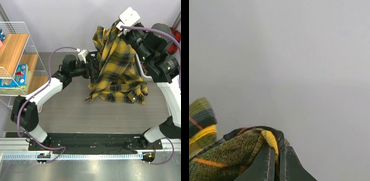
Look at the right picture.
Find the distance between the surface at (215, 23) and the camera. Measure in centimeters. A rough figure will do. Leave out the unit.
61
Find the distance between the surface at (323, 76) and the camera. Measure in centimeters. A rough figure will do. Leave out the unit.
57
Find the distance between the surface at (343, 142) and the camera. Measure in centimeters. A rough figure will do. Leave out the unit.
60
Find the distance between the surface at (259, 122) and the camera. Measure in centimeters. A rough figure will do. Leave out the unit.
66
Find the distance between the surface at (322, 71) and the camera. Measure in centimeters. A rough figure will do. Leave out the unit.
57
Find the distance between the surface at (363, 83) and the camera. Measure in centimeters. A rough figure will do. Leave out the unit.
54
